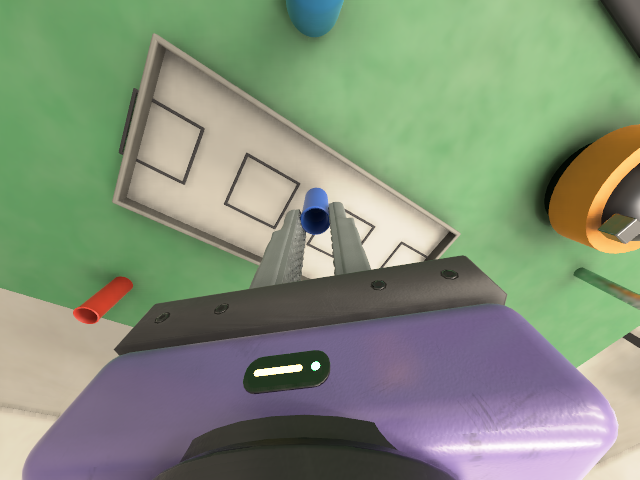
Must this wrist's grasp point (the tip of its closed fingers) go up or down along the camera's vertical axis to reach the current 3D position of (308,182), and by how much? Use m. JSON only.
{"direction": "up", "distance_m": 0.044}

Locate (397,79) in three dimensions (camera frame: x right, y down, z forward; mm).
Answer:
(73, -150, 211)

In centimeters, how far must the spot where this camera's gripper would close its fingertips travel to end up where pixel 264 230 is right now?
9.4

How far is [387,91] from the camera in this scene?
0.214 metres

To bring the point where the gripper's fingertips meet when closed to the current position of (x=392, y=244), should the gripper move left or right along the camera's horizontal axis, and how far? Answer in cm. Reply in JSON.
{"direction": "right", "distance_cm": 9.2}

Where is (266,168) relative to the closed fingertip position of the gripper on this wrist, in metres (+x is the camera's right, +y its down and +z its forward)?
(-0.052, -0.056, 0.043)

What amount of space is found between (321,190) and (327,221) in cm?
4.7

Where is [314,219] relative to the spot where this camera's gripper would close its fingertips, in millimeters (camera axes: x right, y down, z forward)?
(-2, -1, 11)

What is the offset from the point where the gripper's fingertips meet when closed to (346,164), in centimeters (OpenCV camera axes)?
(2.8, -5.7, 3.5)

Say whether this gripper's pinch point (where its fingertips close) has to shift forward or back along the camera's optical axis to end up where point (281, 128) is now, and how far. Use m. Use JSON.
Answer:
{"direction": "forward", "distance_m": 0.028}

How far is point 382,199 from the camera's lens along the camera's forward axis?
0.252 m

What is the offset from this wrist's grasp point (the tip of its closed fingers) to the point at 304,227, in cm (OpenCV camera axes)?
(-0.9, 0.7, -1.3)

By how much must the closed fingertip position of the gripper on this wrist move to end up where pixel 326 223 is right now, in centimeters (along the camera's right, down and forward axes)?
(0.8, 0.4, -1.0)

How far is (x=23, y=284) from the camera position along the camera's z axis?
27.0 cm

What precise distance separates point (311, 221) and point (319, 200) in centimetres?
2.0

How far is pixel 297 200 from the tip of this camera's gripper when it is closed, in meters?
0.069

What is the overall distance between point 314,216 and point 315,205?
0.035 meters

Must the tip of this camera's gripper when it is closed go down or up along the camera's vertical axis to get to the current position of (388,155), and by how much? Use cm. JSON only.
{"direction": "up", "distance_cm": 7.3}

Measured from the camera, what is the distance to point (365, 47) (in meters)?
0.199

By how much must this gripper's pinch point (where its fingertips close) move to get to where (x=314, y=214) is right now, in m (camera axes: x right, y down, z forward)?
(-0.003, -0.007, 0.021)
